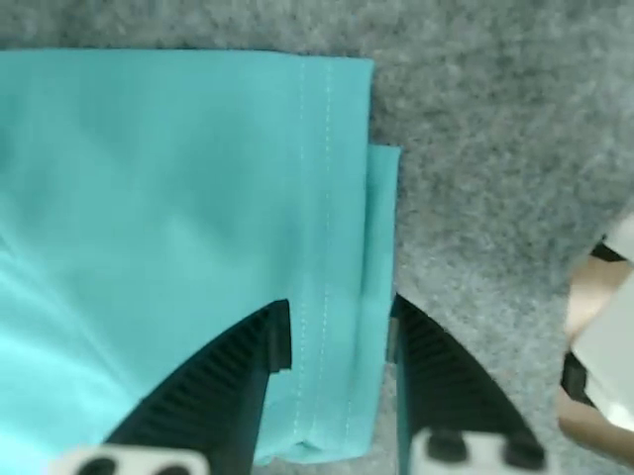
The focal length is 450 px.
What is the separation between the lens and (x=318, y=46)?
113 millimetres

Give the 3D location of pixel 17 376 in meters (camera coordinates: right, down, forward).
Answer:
(-0.093, 0.043, 0.140)

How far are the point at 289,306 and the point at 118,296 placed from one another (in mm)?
49

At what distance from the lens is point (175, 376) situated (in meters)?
0.097

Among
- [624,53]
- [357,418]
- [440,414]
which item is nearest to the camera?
[440,414]

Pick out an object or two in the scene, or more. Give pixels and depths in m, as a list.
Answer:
- teal shirt (150, 198): 0.119 m

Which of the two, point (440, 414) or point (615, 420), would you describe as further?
point (615, 420)

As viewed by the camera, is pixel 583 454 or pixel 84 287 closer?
pixel 84 287

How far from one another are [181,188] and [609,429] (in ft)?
0.550

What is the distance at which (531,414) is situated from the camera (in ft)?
0.508

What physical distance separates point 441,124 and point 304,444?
4.45 inches

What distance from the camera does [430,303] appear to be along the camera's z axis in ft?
0.465

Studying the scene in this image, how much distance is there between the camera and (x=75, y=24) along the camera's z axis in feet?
0.365

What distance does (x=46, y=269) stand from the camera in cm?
12.3

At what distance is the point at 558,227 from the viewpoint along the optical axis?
129mm

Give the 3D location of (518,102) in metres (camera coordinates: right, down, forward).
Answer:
(0.053, -0.035, 0.116)

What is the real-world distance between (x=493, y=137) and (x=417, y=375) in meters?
0.067

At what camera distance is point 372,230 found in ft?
0.423
